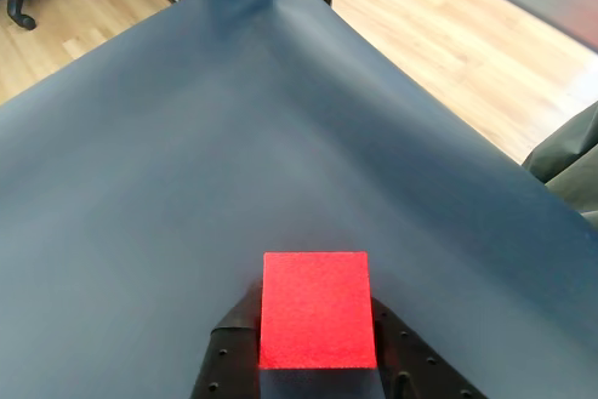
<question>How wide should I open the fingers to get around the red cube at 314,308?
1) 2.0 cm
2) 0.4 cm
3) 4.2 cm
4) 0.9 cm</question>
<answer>3) 4.2 cm</answer>
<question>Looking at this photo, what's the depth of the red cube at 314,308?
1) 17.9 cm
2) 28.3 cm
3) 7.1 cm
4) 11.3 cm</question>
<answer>4) 11.3 cm</answer>
